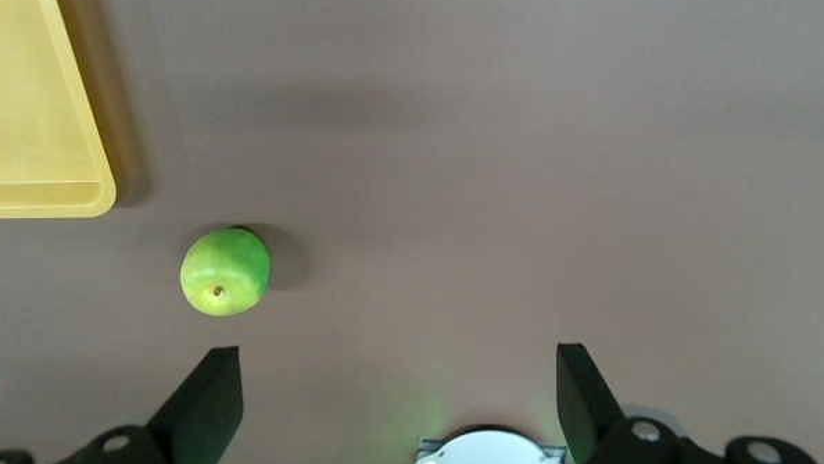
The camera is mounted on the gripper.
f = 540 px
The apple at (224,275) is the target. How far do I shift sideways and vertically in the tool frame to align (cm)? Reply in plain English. To center the apple at (224,275) on the tool axis, the gripper moves 17.8 cm left and 8.4 cm down.
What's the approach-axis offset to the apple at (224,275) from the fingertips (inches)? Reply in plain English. The remaining forward travel before the fingers are even with the apple at (224,275) is 12.5 in.
